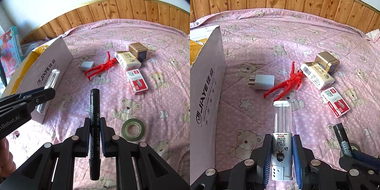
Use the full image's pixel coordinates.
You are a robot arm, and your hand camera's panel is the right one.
Estimate the camera's range to the white charger at (262, 83). In cm, please.

26.5

How wide does the white charger at (262, 83) measure? In cm, please.

3.5

Quick one: the red figurine at (286, 87) or the cardboard box at (199, 109), which is farther out from the camera?

red figurine

So which is further, the pink bear-print quilt at (375, 80) or the tissue pack at (317, 75)?

pink bear-print quilt

Tell me the distance from the viewpoint to the gold cube at (328, 62). In cm, please.

29.7

